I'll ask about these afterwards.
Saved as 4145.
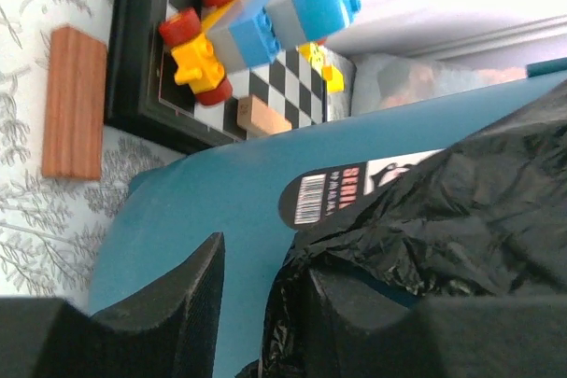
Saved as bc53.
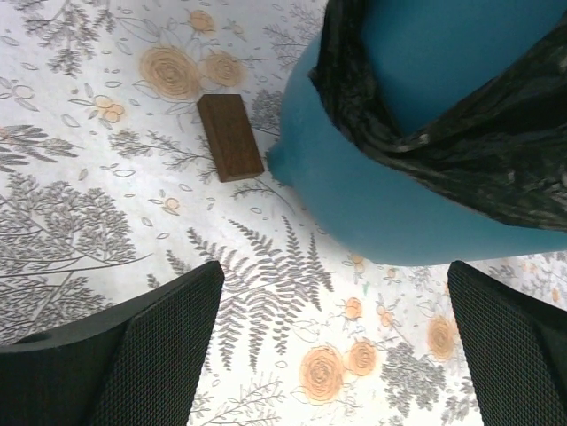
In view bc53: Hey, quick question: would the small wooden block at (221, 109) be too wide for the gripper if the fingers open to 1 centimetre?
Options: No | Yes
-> Yes
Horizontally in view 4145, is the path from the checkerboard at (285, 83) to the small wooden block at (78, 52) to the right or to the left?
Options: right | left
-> left
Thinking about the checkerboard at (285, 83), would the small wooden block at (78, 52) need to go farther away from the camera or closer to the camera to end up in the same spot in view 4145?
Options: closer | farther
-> farther
